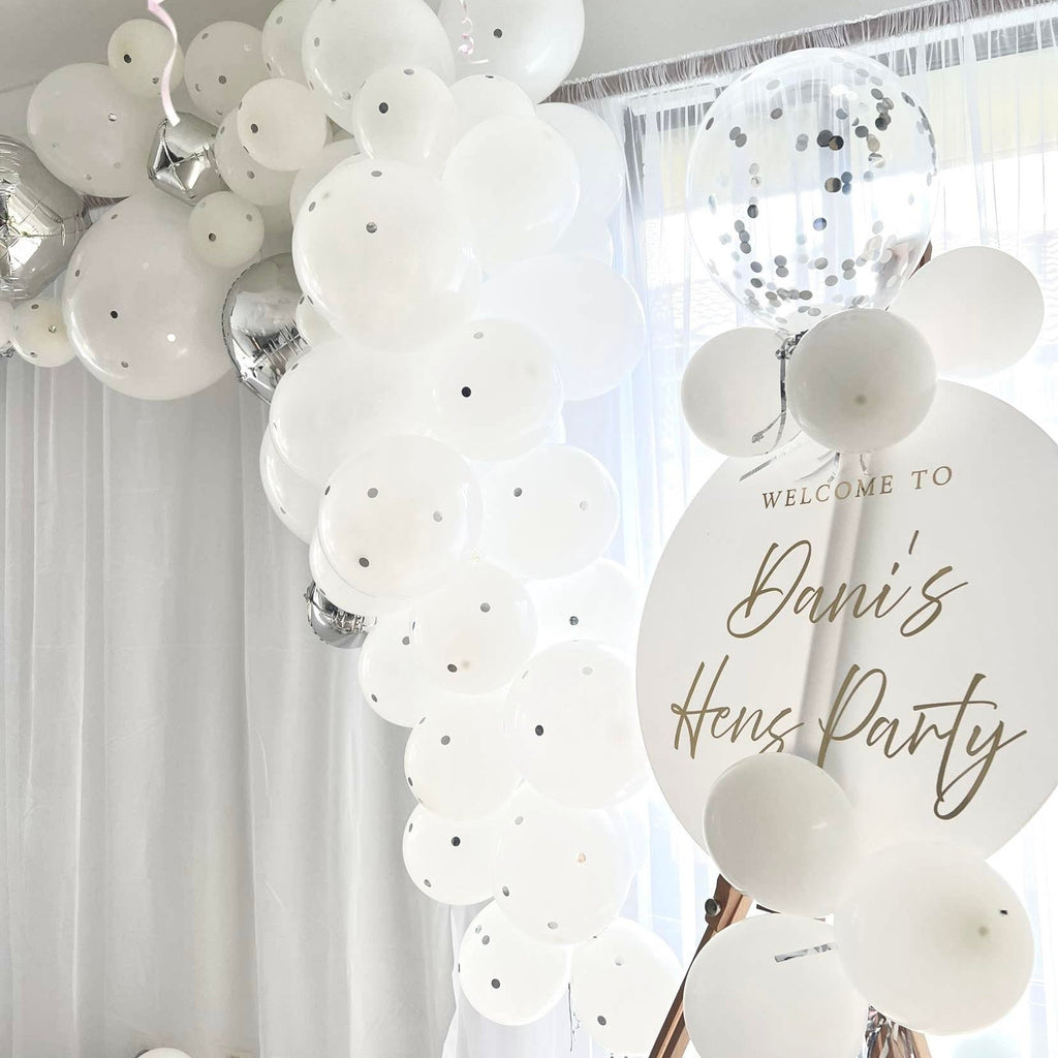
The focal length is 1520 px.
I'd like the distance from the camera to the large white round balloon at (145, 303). Approx. 2.50 m
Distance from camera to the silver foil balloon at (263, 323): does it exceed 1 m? Yes
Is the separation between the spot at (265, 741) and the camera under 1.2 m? No
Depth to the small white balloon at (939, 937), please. Approx. 1.67 m
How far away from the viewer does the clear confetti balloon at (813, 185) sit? Approx. 1.78 m
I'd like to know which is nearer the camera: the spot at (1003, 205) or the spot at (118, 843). The spot at (1003, 205)
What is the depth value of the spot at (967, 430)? Approx. 1.88 m
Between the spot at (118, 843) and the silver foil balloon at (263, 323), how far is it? Approx. 1.27 m
